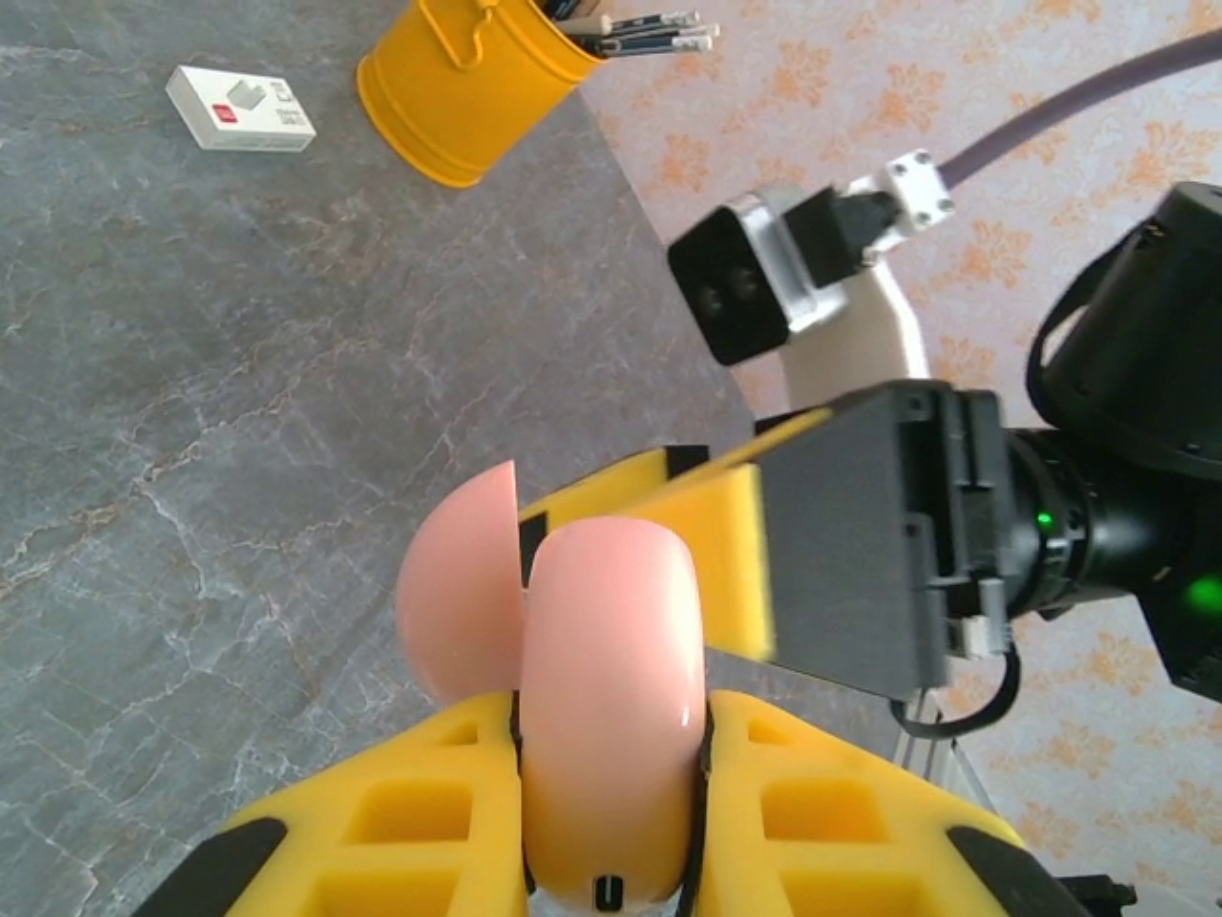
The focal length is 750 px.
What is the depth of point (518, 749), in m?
0.08
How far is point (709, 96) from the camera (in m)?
0.67
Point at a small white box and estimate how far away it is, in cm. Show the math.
Position in the image: (252, 113)
Opposite edges: (176, 105), (310, 122)
Span in the image = √((310 - 176)² + (122 - 105)²) = 135 px
Actual span ≈ 5.7 cm
Depth = focal length · actual span / span in the image = 750 · 5.7 / 135 = 31.7 cm
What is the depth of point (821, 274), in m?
0.19
